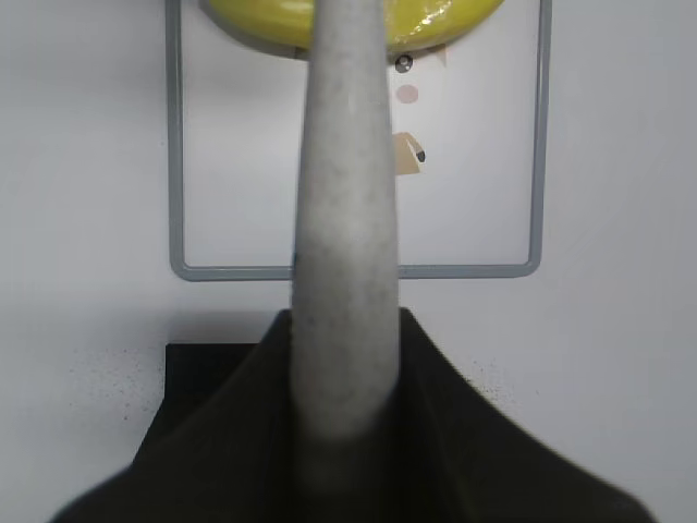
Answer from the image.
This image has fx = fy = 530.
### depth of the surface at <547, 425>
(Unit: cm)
34.5 centimeters

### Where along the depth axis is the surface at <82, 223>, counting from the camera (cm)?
30.2 centimeters

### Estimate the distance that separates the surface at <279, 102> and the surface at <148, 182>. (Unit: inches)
3.4 inches

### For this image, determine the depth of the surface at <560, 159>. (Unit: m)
0.331 meters

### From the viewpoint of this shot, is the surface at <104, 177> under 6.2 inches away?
no

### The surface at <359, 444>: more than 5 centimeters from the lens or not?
yes

